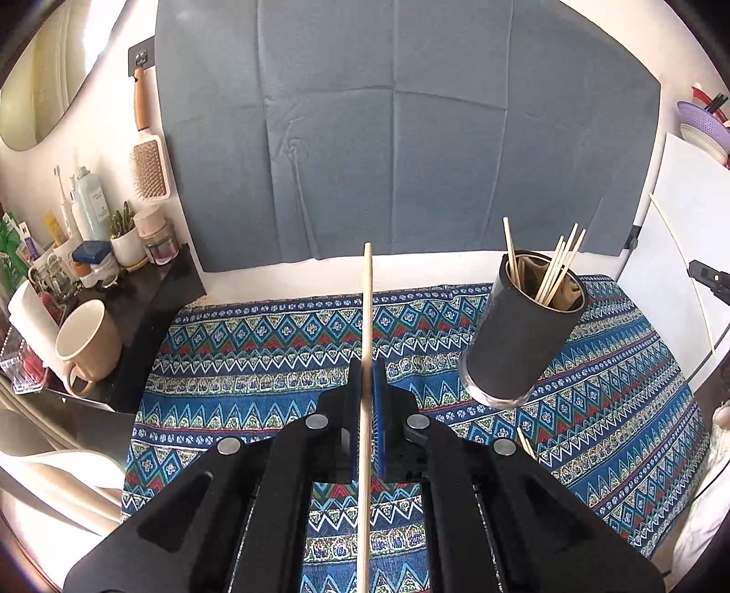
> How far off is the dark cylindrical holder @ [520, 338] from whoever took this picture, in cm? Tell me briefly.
I'd estimate 24.8 cm.
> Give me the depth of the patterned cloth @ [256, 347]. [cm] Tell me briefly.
About 37.9 cm from the camera.
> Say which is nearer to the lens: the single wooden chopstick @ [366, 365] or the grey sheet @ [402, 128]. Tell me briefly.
The single wooden chopstick is the nearer one.
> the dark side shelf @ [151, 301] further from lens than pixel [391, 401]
Yes.
